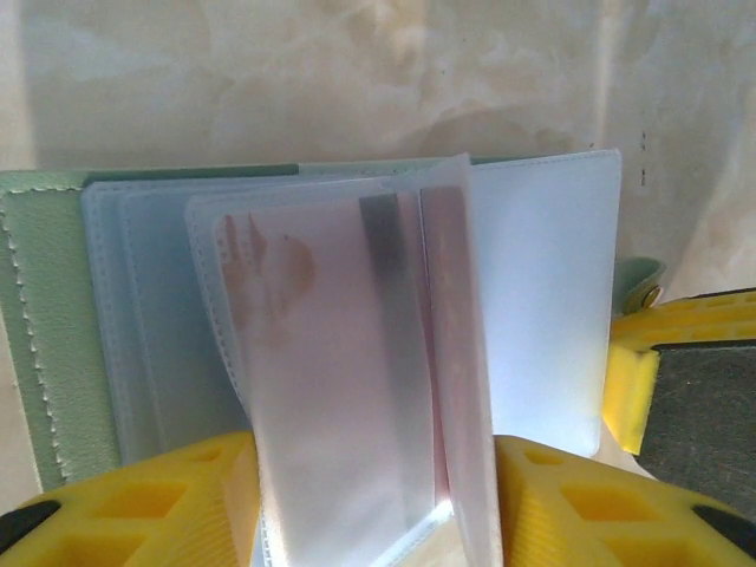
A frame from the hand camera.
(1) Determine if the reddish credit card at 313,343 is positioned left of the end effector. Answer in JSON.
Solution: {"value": true}
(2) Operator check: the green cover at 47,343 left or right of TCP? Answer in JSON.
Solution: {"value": "left"}
